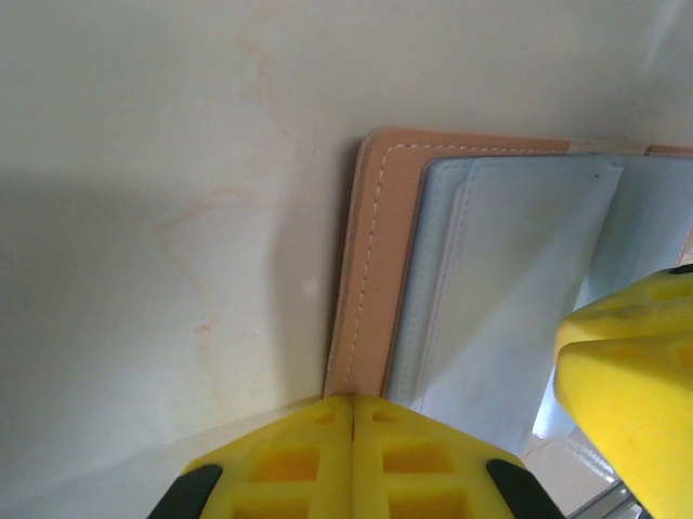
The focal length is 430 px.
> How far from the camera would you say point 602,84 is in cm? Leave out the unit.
10.6
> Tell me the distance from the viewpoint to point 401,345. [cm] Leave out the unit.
8.9
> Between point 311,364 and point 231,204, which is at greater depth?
point 311,364
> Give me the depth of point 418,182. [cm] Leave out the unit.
7.7
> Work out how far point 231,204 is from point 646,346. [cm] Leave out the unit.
8.5
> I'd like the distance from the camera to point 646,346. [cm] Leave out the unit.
8.5
